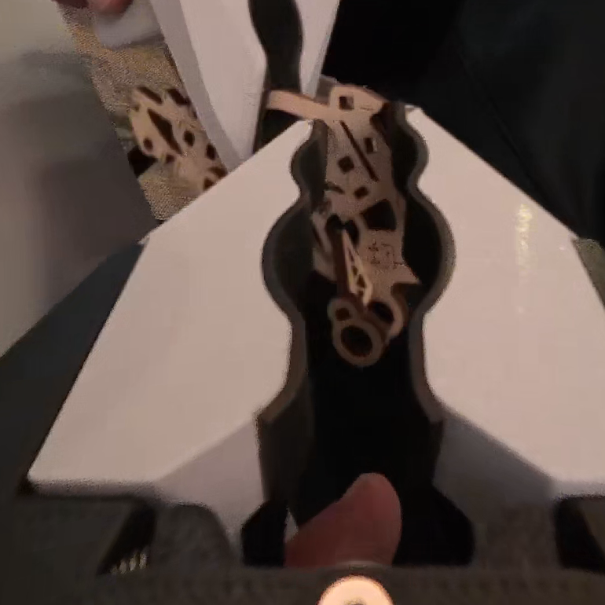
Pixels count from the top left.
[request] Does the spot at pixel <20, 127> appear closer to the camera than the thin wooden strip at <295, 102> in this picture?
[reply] No.
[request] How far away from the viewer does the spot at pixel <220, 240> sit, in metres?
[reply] 0.096 m.
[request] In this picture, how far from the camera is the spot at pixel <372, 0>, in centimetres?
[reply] 37.2 cm.
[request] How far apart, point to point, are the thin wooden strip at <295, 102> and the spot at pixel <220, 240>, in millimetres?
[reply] 64 mm.
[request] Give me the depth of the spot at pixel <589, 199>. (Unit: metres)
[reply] 0.233 m.
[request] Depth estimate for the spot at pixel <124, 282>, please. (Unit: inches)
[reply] 3.6 in.
